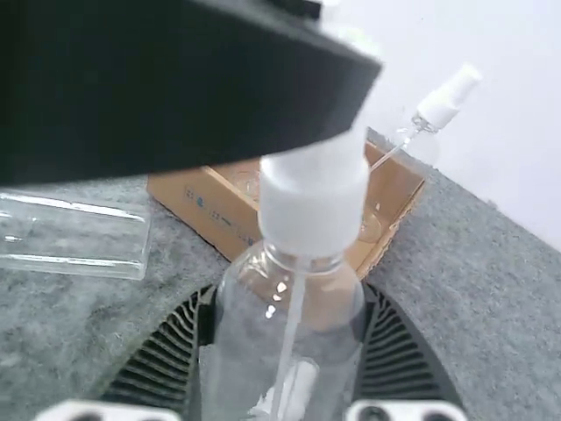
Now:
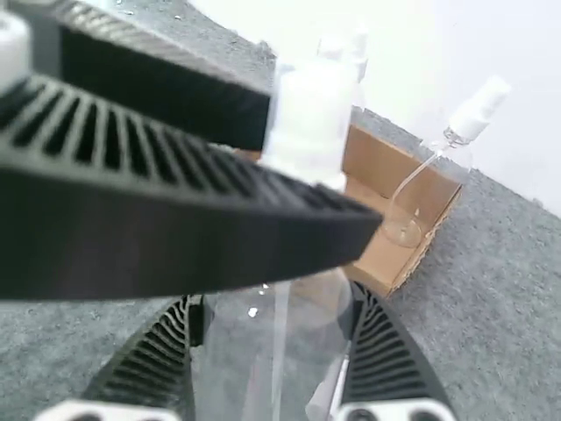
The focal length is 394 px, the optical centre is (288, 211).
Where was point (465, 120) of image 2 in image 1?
[434, 107]
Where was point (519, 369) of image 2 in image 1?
[477, 372]
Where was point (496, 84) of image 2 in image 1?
[469, 70]
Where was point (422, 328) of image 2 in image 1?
hidden
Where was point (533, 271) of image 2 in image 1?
[489, 271]
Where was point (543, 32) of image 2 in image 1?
[509, 32]
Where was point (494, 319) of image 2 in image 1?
[452, 319]
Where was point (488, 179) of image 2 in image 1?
[446, 179]
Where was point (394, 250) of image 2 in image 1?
[354, 244]
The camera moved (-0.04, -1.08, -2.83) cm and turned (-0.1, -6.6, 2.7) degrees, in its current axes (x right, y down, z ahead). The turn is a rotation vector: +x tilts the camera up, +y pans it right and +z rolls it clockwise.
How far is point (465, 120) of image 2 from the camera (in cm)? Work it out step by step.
In image 1: (434, 107)
Lens distortion: small
Corrected for the turn = (434, 107) rotated by (0.1, 6.6, -2.7) degrees = (483, 93)
Parallax in y = 93 − 120 = -27 px
Pixels from centre = 93 − 211 = -118 px
Depth = (focal length × move down − pixels from centre × move ahead) ÷ parallax = (394 × (-1.08) − (-118) × (-2.83)) ÷ (-27) = (-425.52 − 333.94) ÷ (-27) = -759.46 ÷ (-27) = 28.1 cm
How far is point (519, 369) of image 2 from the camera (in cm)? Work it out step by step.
In image 1: (477, 372)
Lens distortion: small
Corrected for the turn = (477, 372) rotated by (0.1, 6.6, -2.7) degrees = (544, 371)
Parallax in x = 544 − 519 = 25 px
Pixels from centre = 544 − 288 = 256 px
Depth = (focal length × move right − pixels from centre × move ahead) ÷ parallax = (394 × (-0.04) − 256 × (-2.83)) ÷ 25 = (-15.76 − (-724.48)) ÷ 25 = 708.72 ÷ 25 = 28.3 cm
